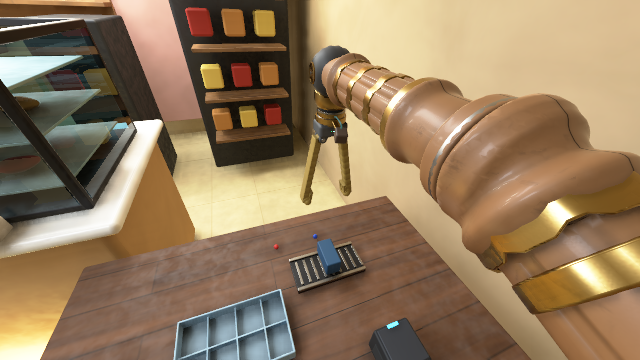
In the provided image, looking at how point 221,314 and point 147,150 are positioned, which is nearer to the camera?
point 221,314

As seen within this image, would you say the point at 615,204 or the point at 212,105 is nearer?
the point at 615,204

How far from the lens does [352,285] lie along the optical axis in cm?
75.5

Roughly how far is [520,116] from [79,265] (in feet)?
4.15

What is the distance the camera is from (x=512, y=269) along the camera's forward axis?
129mm

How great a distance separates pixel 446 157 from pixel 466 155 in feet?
0.06

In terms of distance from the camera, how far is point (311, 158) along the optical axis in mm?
555

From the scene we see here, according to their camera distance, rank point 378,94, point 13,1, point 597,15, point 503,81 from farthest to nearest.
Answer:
1. point 13,1
2. point 503,81
3. point 597,15
4. point 378,94

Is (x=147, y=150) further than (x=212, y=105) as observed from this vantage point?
No

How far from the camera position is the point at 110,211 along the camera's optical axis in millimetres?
804

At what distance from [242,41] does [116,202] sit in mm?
1829

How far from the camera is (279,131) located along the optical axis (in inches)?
97.62

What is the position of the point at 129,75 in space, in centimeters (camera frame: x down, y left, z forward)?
(-88.1, 160.5, 193.7)

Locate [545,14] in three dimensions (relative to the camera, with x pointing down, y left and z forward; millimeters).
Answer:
(-467, -636, 649)

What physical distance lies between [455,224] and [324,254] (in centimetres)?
69.9

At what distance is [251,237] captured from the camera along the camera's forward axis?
2.937 ft

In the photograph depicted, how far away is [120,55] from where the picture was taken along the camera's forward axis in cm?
184.2

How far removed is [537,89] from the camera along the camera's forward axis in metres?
0.70

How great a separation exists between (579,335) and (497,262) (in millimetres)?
40

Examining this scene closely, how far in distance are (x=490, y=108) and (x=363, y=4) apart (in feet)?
5.46

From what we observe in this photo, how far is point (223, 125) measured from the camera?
89.08 inches

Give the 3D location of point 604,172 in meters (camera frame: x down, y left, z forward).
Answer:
(-0.003, -0.130, 0.105)

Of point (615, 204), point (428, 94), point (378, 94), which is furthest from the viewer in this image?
point (378, 94)
